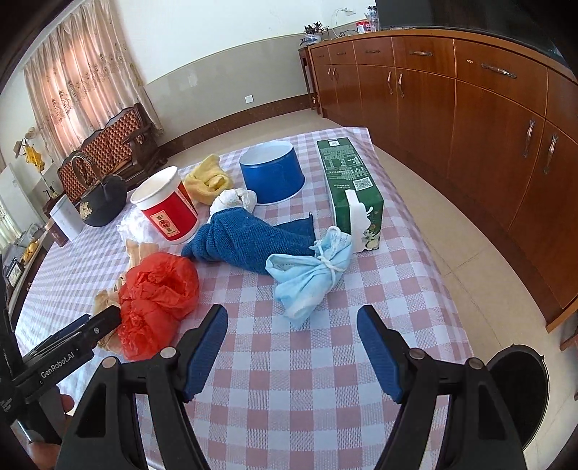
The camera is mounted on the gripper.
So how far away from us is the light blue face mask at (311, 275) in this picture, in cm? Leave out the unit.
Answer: 14.7
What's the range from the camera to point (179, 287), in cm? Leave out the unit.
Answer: 16.9
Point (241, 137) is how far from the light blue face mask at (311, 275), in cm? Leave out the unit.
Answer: 220.2
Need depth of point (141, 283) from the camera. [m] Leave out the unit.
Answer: 0.153
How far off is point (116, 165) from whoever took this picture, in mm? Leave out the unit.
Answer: 1671
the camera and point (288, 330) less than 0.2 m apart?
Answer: Yes
